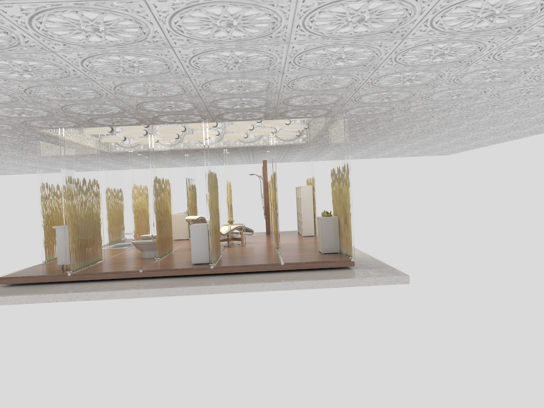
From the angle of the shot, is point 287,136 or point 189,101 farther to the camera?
point 287,136

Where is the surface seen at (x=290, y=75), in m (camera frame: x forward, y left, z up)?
(6.31, -0.25, 1.73)

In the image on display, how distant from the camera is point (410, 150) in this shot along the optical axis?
18.5 m

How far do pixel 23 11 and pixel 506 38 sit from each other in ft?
15.8

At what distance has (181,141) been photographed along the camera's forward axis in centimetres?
1464

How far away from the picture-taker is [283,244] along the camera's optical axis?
1163 cm

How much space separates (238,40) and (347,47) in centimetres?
124

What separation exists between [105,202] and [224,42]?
34.9 feet

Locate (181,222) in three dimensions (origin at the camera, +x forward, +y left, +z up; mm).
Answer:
(14550, 2797, -582)

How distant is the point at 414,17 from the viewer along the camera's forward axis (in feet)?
14.6

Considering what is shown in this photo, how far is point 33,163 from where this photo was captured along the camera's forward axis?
16.9 m

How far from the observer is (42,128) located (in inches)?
376

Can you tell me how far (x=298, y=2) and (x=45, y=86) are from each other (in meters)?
4.03

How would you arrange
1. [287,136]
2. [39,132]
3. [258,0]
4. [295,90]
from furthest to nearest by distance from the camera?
[287,136]
[39,132]
[295,90]
[258,0]

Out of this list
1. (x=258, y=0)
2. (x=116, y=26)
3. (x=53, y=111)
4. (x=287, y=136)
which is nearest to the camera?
(x=258, y=0)

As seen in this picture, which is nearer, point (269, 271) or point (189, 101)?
point (189, 101)

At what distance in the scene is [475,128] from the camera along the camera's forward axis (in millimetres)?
12767

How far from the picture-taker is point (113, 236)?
14.8 meters

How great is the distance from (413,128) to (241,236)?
5.27 meters

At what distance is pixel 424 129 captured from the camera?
12602 mm

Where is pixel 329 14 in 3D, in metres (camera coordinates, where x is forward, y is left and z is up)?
(4.25, -0.51, 1.71)

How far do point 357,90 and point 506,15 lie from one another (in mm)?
3074

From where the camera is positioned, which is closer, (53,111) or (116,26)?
(116,26)
